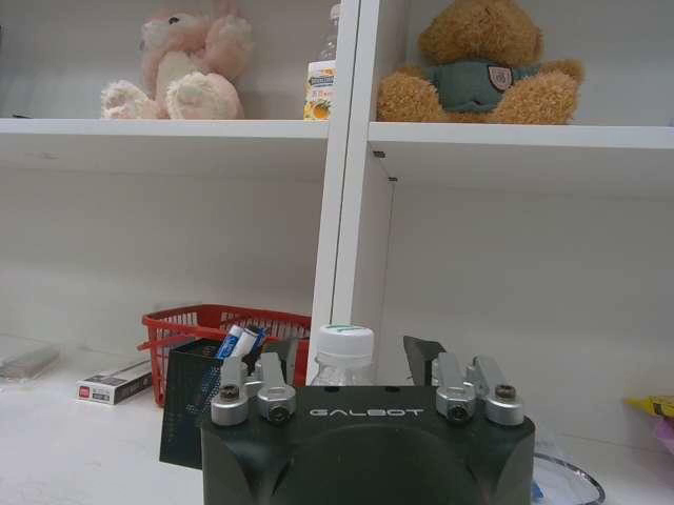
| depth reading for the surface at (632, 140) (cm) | 33.1 |
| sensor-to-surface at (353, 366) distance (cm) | 22.3 |
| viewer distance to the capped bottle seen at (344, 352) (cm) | 22.3 |
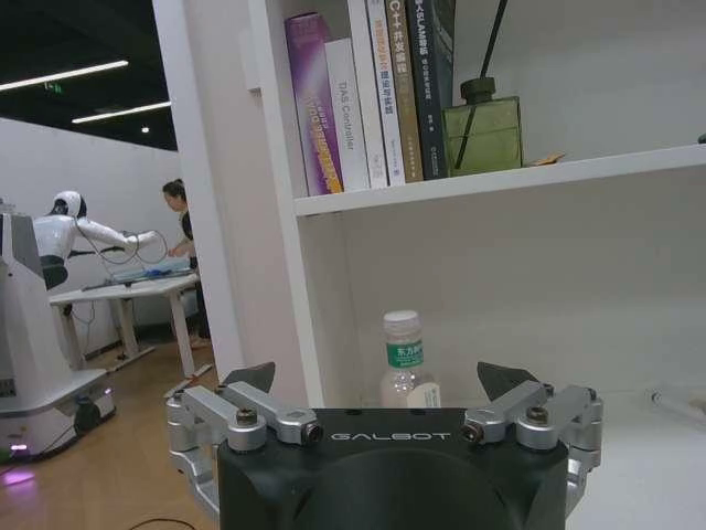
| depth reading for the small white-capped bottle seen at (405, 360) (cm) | 48.2 |
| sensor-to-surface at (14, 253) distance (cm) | 219.9 |
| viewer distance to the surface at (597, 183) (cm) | 62.4 |
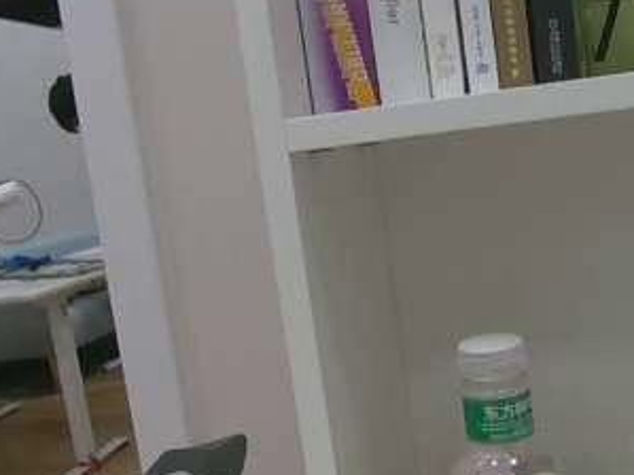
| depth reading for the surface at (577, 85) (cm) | 41.8 |
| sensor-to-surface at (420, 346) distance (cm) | 70.4 |
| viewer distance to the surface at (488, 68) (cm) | 47.9 |
